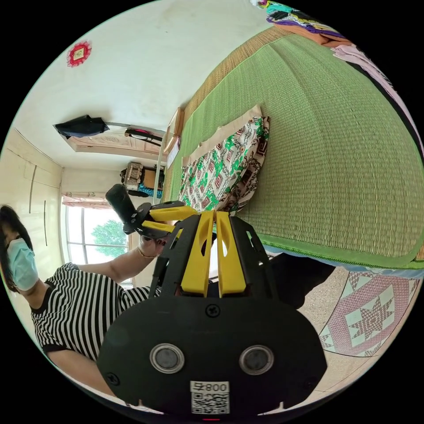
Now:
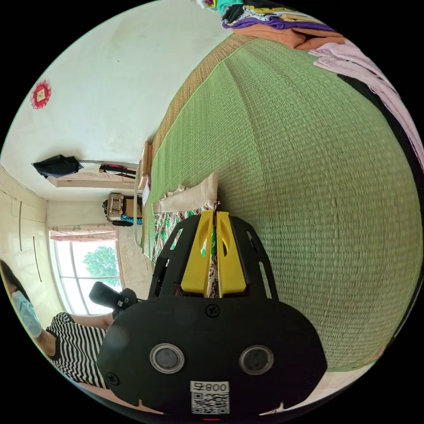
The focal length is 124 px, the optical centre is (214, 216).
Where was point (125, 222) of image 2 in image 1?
[141, 192]
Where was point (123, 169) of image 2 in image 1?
[149, 135]
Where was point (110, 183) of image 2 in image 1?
[131, 151]
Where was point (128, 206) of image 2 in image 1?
[146, 176]
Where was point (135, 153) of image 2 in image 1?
[165, 119]
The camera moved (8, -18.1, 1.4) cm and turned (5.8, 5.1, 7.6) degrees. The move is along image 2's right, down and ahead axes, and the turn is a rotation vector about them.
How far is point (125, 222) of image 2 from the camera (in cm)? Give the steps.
Same point in image 1: (141, 192)
Lens distortion: too large to triangulate
Estimated depth ≈ 240.2 cm
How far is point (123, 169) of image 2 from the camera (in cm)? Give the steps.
Same point in image 1: (149, 135)
Lens distortion: too large to triangulate
Estimated depth ≈ 118.1 cm
